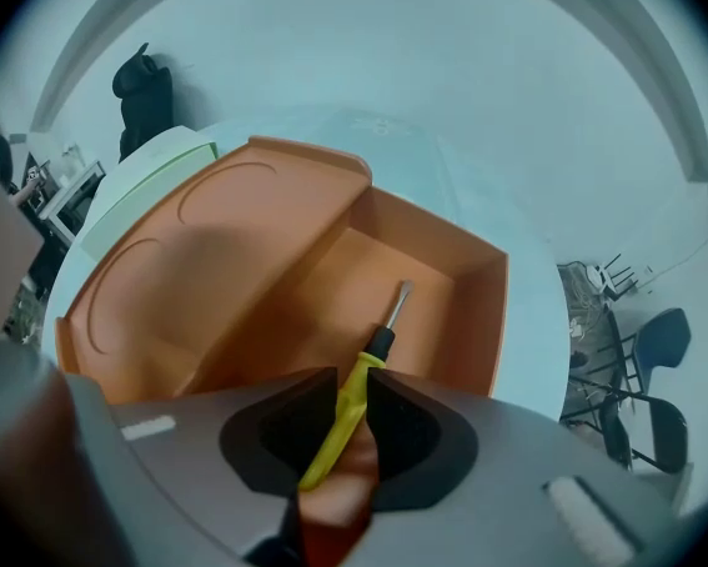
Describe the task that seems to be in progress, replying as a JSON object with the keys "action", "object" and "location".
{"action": "picking up or placing", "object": "yellow and black screwdriver", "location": "open orange box"}

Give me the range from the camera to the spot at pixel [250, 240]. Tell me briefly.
Somewhere near 4.1 in.

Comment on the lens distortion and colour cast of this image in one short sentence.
The image has strong fisheye distortion with dark corners and a cool bluish-green cast.

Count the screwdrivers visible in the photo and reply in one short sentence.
There is one screwdriver visible.

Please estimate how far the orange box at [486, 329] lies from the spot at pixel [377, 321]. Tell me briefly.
Roughly 3.2 in in a straight line.

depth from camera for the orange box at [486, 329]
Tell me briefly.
Around 4.5 in.

